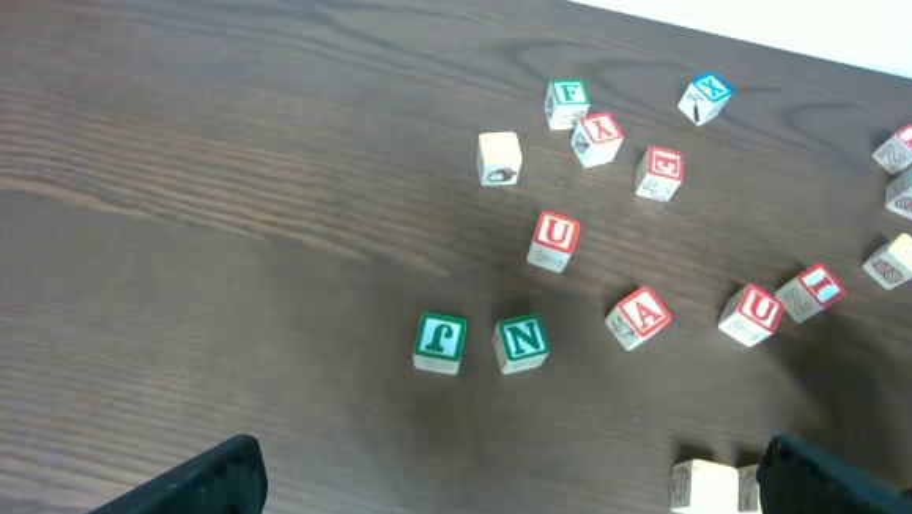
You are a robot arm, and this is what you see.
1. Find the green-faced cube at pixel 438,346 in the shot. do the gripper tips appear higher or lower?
Lower.
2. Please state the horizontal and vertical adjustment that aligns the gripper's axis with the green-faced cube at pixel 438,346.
4.4 centimeters left; 10.6 centimeters down.
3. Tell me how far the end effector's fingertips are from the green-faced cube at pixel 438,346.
23.5 centimeters.
